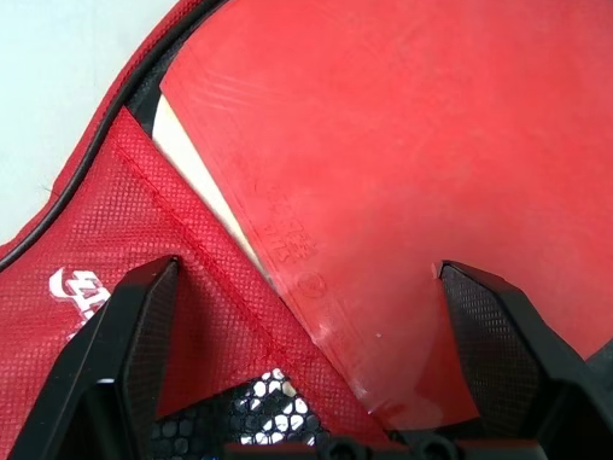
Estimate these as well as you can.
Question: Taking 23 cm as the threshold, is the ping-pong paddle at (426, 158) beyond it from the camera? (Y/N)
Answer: N

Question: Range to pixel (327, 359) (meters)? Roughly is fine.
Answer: About 0.13 m

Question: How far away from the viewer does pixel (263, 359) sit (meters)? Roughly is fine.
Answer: About 0.13 m

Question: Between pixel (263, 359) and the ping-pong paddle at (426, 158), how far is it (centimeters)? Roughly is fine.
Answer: About 7 cm

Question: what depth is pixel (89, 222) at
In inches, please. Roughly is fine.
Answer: About 5 in

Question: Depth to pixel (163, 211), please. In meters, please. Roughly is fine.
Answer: About 0.13 m

